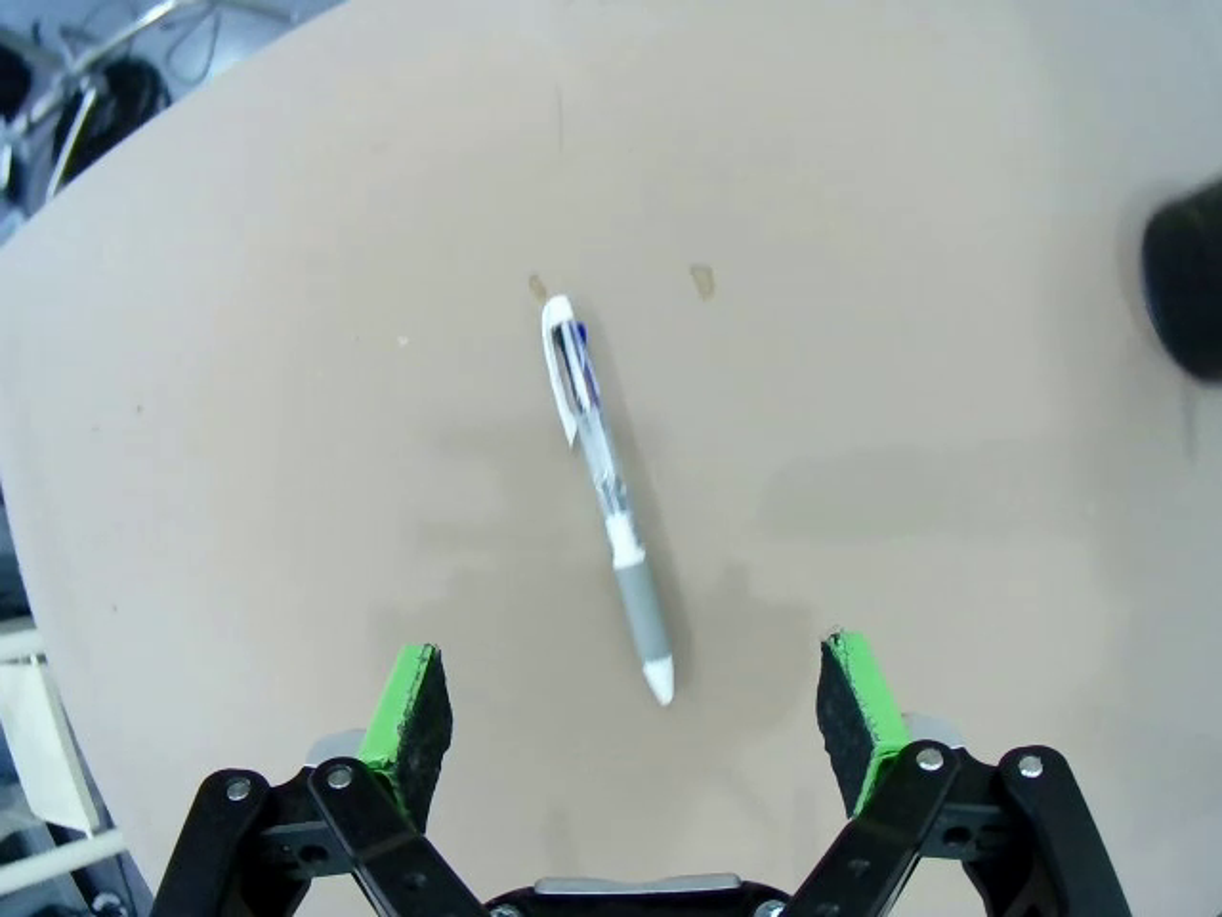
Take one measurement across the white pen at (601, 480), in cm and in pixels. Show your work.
True size ≈ 14.4 cm
Endpoints: (552, 299), (662, 704)
Apparent size = √((662 - 552)² + (704 - 299)²) = 420 px
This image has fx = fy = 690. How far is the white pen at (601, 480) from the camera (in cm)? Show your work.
Distance from the camera = focal length · true size / apparent size = 690 · 14.4 / 420 = 23.7 cm
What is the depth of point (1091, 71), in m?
0.212
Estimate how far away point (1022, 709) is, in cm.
22.2
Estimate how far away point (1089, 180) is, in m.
0.215
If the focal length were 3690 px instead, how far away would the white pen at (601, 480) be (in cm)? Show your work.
Distance from the camera = focal length · true size / apparent size = 3690 · 14.4 / 420 = 126.5 cm
